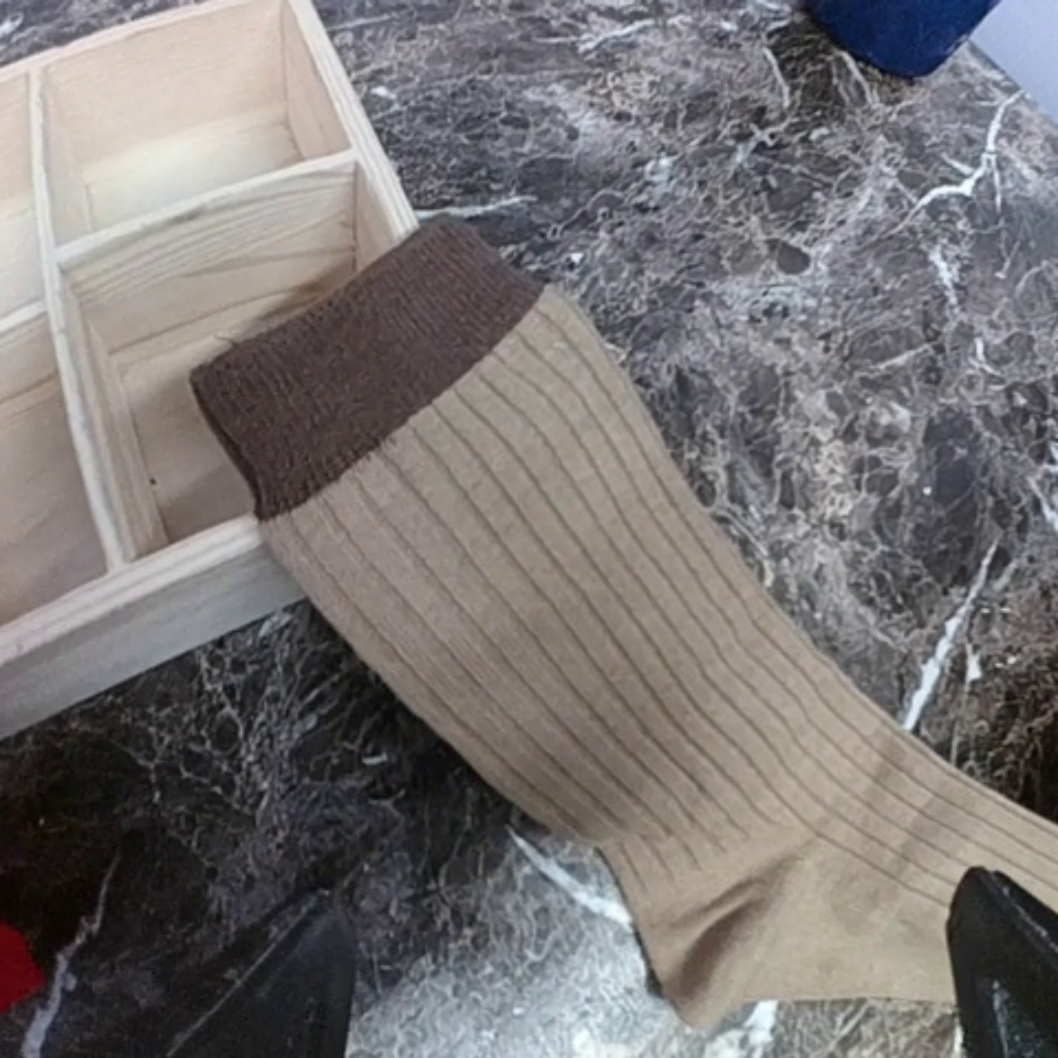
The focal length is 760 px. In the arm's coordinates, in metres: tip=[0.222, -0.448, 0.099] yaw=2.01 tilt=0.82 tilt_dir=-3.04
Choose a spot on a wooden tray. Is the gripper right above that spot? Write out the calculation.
Wooden tray: at (166, 181)
Where the gripper would land: (528, 867)
Offset right in the picture ≈ -0.123 m
Offset up in the picture ≈ 0.182 m
Picture right, in the arm's axes = (cos(yaw), sin(yaw)) = (cos(2.01), sin(2.01)) = (-0.425, 0.905)
Picture up, in the arm's axes = (-sin(yaw), cos(yaw)) = (-0.905, -0.425)
Move = offset right * picture right + offset up * picture up = -0.123 * (-0.425, 0.905) + 0.182 * (-0.905, -0.425) = (-0.112, -0.189) m
Target = tip + move = (0.222, -0.448) + (-0.112, -0.189) = (0.110, -0.637) m
Distance to move = sqrt((-0.112)^2 + (-0.189)^2) = 0.220 m
Lined up (within 0.02 m)? 0.220 >= 0.02, so no
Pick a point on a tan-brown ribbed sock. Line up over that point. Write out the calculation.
Tan-brown ribbed sock: at (474, 501)
Where the gripper would land: (528, 867)
Offset right in the picture ≈ -0.021 m
Offset up in the picture ≈ 0.070 m
Picture right, in the arm's axes = (cos(yaw), sin(yaw)) = (cos(2.01), sin(2.01)) = (-0.425, 0.905)
Picture up, in the arm's axes = (-sin(yaw), cos(yaw)) = (-0.905, -0.425)
Move = offset right * picture right + offset up * picture up = -0.021 * (-0.425, 0.905) + 0.070 * (-0.905, -0.425) = (-0.054, -0.049) m
Target = tip + move = (0.222, -0.448) + (-0.054, -0.049) = (0.168, -0.497) m
Distance to move = sqrt((-0.054)^2 + (-0.049)^2) = 0.073 m
Already lined up (within 0.02 m)? 0.073 >= 0.02, so no
